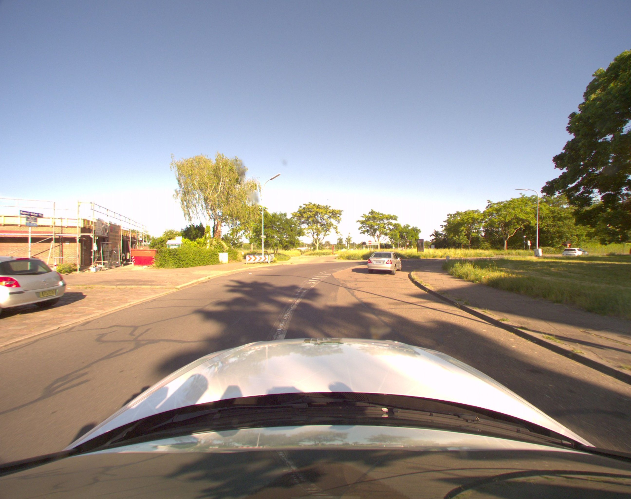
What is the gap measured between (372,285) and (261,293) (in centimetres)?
465

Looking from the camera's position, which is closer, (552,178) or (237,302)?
(237,302)

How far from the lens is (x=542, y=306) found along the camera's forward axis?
5850 mm

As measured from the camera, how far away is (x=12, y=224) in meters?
14.5

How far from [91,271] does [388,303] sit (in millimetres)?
19280

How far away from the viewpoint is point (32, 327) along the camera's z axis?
494cm

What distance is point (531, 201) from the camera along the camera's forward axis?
4541 centimetres

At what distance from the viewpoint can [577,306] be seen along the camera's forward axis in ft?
18.5

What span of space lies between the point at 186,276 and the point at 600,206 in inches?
1094

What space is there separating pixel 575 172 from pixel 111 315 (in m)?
24.7

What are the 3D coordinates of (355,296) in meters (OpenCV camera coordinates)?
(1.18, 1.56, 7.74)

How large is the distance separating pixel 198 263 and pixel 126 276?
24.2 feet

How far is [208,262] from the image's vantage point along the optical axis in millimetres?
21421

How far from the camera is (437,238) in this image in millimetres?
70802

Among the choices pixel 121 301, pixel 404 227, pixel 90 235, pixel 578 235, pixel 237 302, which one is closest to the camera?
pixel 237 302

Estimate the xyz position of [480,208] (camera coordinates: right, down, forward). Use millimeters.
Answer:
(43233, -10396, 63564)

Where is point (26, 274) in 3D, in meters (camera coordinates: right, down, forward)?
(-7.43, 0.67, 5.99)

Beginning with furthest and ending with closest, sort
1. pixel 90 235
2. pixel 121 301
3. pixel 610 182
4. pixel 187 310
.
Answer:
pixel 610 182
pixel 90 235
pixel 121 301
pixel 187 310

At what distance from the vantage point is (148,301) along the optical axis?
7.65 metres

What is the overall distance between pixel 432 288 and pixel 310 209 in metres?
45.1

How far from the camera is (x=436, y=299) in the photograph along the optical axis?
7.39 m

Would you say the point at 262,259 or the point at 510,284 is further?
the point at 262,259
